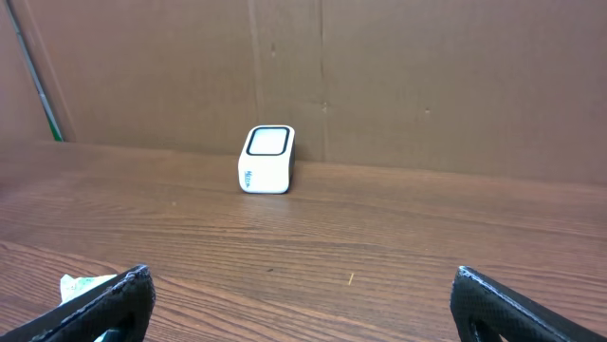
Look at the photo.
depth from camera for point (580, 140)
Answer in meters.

0.504

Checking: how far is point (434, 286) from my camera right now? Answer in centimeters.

33.2

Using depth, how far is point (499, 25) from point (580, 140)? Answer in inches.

9.2

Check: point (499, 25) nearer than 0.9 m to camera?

Yes

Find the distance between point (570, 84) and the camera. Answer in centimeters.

47.9

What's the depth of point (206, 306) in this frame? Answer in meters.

0.323

